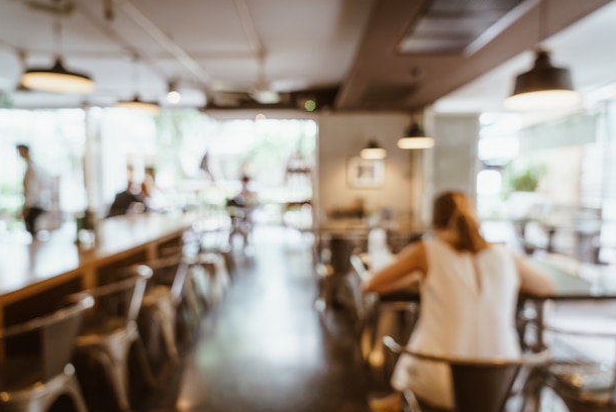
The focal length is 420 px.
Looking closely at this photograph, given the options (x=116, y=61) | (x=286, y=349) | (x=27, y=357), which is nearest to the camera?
(x=27, y=357)

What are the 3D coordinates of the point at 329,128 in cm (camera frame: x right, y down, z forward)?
(43, -154, 828)

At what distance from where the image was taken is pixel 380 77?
5.07 m

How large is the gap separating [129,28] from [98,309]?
120 inches

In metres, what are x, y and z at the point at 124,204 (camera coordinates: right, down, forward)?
(-2.98, -0.02, 6.73)

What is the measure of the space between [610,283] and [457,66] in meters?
2.83

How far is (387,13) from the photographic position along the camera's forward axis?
3012 mm

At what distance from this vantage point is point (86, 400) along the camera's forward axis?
2687 mm

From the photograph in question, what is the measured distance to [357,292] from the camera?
286 centimetres

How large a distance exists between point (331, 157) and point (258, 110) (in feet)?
5.61

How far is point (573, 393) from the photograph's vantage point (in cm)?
177

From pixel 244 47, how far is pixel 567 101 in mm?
3937

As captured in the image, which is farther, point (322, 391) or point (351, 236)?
point (351, 236)

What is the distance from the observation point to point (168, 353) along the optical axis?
3371 millimetres

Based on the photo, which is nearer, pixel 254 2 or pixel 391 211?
pixel 254 2

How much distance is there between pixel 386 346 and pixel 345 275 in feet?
8.20

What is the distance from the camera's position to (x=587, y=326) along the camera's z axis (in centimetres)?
418

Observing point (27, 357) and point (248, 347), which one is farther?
point (248, 347)

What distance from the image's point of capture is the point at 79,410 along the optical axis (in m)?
2.03

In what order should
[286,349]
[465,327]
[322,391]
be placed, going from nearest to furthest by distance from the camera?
[465,327] < [322,391] < [286,349]

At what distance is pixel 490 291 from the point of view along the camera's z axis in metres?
1.67

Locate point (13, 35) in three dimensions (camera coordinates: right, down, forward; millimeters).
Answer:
(-3304, -1910, 4640)

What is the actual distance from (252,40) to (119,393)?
155 inches
